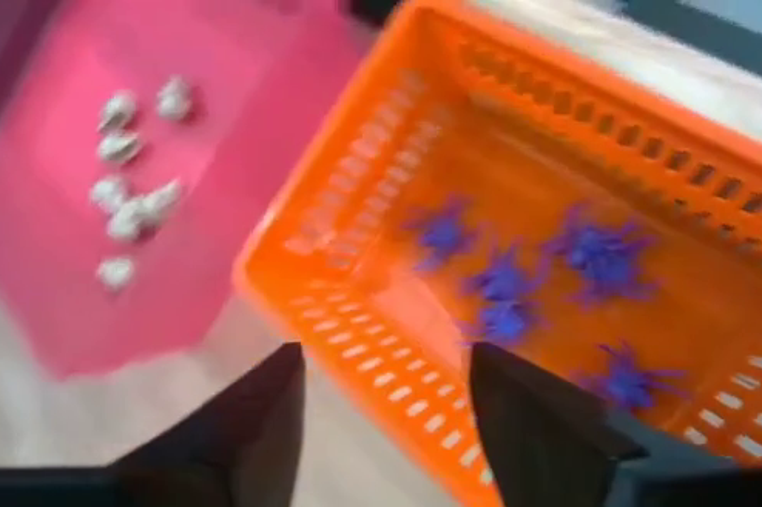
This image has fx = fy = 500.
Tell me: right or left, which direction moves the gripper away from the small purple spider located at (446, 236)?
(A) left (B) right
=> (A)
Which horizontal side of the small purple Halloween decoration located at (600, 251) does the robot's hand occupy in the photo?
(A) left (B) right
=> (A)
